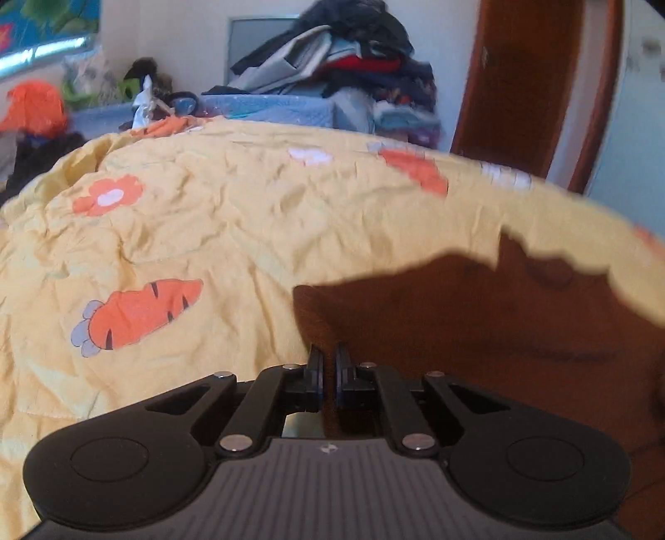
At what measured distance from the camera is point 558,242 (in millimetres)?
304

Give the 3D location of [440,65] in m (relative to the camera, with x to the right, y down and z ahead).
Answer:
(0.812, -1.535, 1.769)

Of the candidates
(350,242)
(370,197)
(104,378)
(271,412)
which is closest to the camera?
(271,412)

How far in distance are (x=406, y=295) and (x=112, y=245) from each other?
23.9 cm

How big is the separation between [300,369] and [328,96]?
180.2 cm

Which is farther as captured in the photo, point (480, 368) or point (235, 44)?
point (235, 44)

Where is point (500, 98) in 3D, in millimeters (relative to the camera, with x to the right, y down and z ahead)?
(1302, -1361, 1815)

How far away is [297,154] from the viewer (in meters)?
0.39

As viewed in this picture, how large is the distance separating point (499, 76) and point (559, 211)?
2143mm

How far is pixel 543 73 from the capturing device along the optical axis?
159.0 centimetres

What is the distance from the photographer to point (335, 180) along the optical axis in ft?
1.12

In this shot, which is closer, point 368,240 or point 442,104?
point 368,240

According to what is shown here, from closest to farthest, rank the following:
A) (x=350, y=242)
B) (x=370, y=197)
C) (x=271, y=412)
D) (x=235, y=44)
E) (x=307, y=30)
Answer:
(x=271, y=412) < (x=350, y=242) < (x=370, y=197) < (x=307, y=30) < (x=235, y=44)

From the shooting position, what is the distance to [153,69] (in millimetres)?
1873

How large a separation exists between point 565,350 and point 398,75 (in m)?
1.90

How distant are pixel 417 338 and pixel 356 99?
1759mm

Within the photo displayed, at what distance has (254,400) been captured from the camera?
0.260 feet

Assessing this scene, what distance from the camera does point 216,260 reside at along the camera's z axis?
0.22 metres

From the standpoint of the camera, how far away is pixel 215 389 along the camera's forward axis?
0.09 metres

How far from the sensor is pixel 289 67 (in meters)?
1.31

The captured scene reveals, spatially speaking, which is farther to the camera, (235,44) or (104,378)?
(235,44)

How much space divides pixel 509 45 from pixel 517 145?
0.83m

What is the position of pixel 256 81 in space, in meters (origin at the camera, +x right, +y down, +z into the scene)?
(-0.404, -1.109, 1.474)
